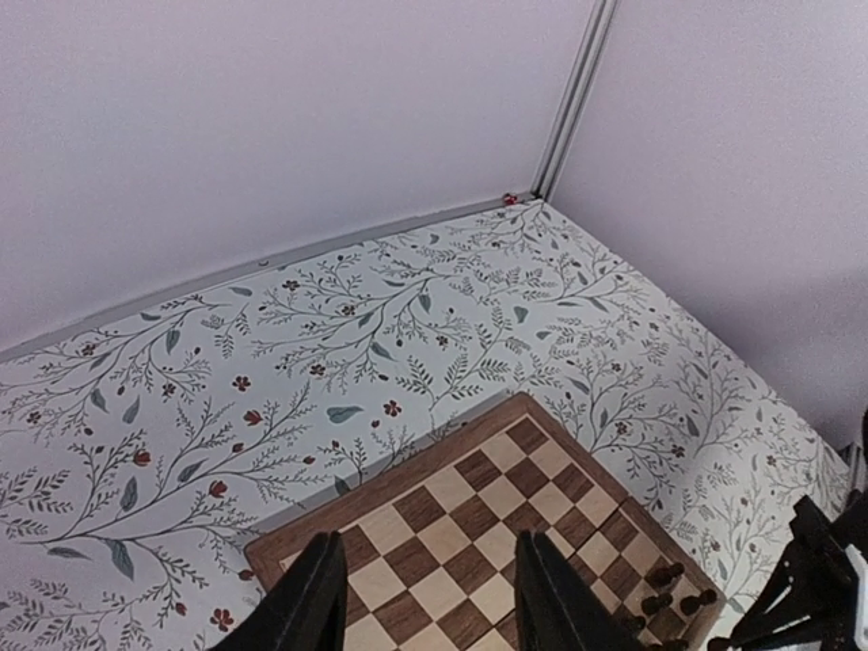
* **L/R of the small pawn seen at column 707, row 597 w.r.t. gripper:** Right
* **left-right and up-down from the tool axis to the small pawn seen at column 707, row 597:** Right by 8.5 inches; down by 8.9 inches
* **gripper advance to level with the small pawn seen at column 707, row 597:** 3.5 inches
